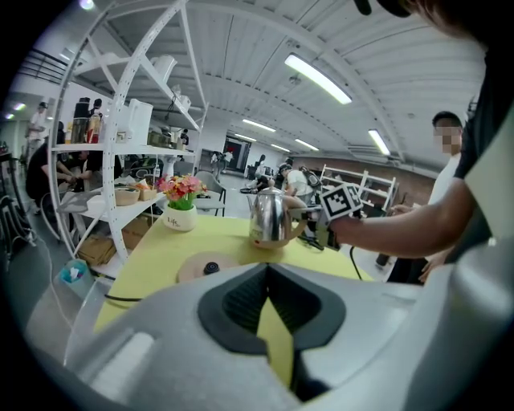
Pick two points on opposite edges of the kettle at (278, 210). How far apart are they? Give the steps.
Physical size: about 18.9 cm
Endpoints: (278, 189), (278, 247)
Size in the image = 247 - 189 = 58 px
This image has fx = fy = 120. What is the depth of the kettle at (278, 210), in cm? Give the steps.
Distance from the camera = focal length * physical size / size in the image = 120 * 18.9 / 58 = 39.1 cm
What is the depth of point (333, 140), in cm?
395.4
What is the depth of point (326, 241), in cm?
29.5
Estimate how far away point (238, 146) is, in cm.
509.7
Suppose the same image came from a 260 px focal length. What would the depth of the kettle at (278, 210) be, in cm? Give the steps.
Distance from the camera = focal length * physical size / size in the image = 260 * 18.9 / 58 = 84.7 cm
